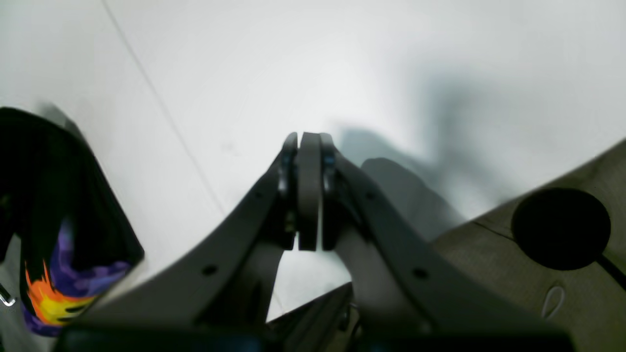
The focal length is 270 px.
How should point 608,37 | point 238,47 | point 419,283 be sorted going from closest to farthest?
point 419,283 → point 608,37 → point 238,47

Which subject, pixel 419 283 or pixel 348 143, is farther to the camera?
pixel 348 143

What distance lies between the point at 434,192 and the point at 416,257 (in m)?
0.10

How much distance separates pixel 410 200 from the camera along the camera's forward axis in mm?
154

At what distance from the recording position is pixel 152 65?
21.1cm

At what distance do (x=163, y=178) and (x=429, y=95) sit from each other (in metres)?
0.21

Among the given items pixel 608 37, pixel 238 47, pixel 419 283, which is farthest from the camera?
pixel 238 47

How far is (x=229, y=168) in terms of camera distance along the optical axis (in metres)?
0.20

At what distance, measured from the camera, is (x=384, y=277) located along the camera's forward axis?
0.06m

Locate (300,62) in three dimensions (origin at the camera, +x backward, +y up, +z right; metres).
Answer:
(-0.168, 0.072, -0.008)

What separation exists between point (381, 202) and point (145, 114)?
0.22 metres

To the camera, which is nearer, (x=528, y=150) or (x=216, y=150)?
(x=528, y=150)

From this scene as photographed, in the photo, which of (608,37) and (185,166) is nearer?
(608,37)

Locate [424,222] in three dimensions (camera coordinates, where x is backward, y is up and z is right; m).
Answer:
(-0.152, -0.026, 0.063)

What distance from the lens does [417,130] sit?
149 mm

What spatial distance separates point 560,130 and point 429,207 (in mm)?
70

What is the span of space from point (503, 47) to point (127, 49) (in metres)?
0.27

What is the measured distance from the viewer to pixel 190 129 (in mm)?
205

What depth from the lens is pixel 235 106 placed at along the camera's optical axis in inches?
7.41

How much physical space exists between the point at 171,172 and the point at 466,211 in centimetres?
21.2

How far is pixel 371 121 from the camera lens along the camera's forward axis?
0.515ft

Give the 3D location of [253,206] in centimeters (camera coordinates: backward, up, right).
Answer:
(-7.9, -0.9, -1.8)

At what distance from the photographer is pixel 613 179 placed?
2.043ft
